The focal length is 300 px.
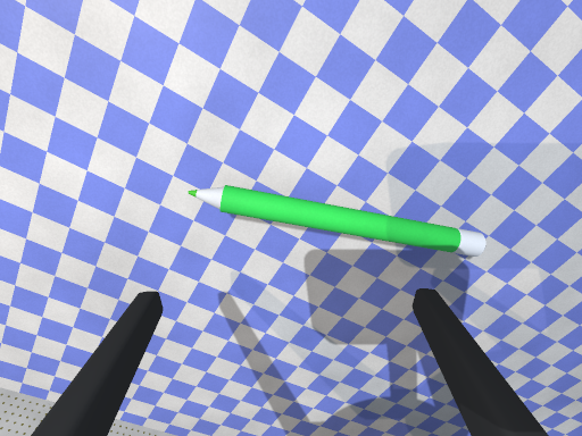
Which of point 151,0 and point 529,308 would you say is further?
point 529,308

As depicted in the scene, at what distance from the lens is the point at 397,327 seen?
0.533 feet

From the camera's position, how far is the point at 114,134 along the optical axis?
112 millimetres

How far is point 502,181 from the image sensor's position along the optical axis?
125 millimetres

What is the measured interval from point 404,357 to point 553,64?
0.504 feet

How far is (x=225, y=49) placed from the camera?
101 mm

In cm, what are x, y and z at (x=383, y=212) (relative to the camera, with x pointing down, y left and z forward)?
(-0.2, -4.0, 13.0)

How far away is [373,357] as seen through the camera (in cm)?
17.3

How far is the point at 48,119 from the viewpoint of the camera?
0.109 meters

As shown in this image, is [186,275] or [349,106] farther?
[186,275]

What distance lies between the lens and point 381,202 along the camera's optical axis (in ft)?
0.420

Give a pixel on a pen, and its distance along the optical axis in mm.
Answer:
(341, 219), 119 mm

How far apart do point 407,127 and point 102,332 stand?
0.178 meters

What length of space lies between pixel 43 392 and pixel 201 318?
0.116 meters

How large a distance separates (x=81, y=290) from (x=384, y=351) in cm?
16.3

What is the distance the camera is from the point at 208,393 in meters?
0.184

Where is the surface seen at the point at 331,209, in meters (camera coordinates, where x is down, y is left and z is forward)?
(-0.003, -0.016, 0.120)
